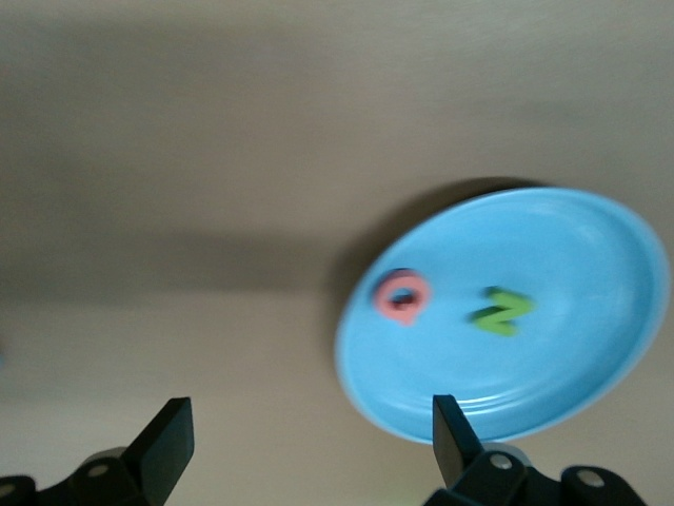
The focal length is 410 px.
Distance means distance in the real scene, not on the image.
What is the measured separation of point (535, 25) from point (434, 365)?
20.8cm

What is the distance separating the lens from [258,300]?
9.86 inches

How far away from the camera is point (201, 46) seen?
0.182 meters

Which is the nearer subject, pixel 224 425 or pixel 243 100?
pixel 243 100

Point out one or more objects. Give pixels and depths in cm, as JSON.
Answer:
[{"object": "blue plate", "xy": [590, 389], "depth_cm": 28.1}]

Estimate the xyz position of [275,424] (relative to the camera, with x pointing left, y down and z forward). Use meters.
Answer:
(0.049, 0.128, 0.307)

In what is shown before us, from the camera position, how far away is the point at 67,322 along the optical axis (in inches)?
9.74

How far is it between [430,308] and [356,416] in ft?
0.370

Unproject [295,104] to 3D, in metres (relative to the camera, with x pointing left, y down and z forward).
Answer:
(0.021, -0.073, 0.197)

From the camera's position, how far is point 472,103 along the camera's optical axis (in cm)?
20.3

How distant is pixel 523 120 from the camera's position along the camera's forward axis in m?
0.209

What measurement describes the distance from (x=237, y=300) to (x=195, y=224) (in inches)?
2.16

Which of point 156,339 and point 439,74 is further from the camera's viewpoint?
point 156,339

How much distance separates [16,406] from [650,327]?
0.422m

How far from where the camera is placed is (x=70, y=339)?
25.4 centimetres

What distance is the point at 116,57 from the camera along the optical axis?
0.181 metres

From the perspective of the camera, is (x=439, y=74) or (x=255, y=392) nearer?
(x=439, y=74)

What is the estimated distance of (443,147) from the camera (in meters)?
0.213
